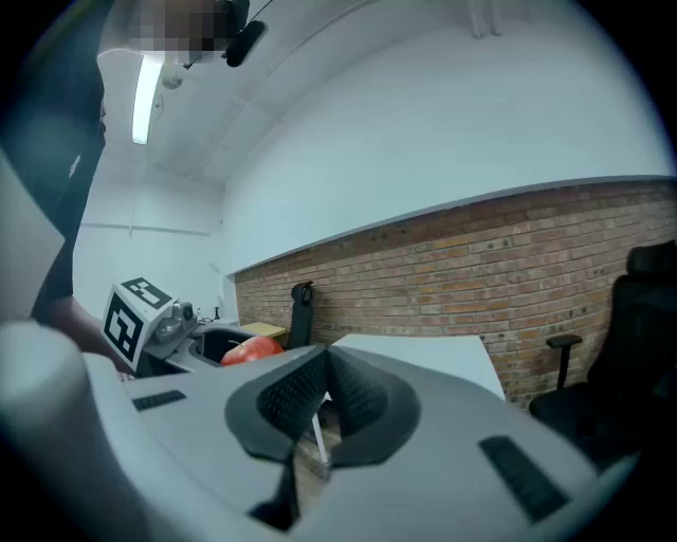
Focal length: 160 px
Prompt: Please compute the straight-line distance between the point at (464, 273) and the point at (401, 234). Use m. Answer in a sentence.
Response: The 3D distance between the point at (464, 273) and the point at (401, 234) comes to 0.391 m.

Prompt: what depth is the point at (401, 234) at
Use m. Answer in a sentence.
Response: Measured from the camera, the point at (401, 234) is 0.850 m away.

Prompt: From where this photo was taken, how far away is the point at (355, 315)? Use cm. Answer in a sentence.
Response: In this image, the depth of the point at (355, 315) is roughly 100.2 cm.

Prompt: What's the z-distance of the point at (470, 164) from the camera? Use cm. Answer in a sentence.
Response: The point at (470, 164) is at a depth of 52.9 cm.

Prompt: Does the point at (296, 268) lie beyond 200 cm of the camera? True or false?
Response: false

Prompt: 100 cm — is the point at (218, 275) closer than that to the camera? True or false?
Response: false

